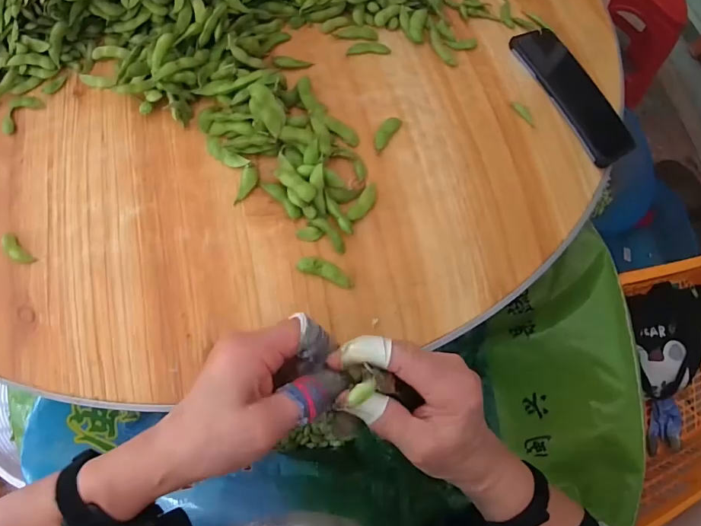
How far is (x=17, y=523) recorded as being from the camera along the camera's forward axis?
20.4 centimetres

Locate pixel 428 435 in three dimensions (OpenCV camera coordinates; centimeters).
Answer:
(5.0, 10.1, 26.4)

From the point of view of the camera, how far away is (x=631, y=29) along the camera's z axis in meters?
1.209

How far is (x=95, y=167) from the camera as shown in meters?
0.355

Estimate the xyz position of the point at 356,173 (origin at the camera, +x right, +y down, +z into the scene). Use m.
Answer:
(0.006, -0.074, 0.384)

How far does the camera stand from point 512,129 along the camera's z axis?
1.391 ft

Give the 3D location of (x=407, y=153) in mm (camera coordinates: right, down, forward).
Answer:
(52, -94, 400)

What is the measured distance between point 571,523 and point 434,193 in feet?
0.961

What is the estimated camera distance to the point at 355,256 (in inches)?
14.47

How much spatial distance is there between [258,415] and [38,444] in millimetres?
300

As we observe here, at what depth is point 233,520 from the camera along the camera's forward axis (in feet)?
0.972

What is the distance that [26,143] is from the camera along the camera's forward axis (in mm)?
350

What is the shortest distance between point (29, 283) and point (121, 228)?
0.094 meters

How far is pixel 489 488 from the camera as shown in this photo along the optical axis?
0.946ft

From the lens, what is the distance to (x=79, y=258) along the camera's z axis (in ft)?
1.087

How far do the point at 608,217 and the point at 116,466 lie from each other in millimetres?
1026
